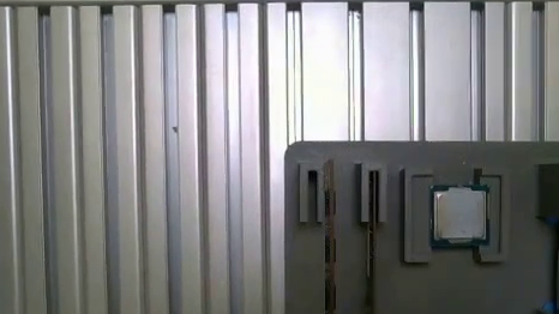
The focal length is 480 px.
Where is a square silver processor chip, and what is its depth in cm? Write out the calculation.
Location: (460, 207)
Edge pixels: (459, 186), (459, 245)
Size in the image = 245 - 186 = 59 px
Real size: about 3.6 cm
Distance from the camera = focal length * real size / size in the image = 480 * 3.6 / 59 = 29.3 cm
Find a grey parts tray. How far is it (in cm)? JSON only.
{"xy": [455, 311], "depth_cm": 29.9}
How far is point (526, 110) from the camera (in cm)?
30.3
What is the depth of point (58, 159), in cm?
30.1
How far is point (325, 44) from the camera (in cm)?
30.1
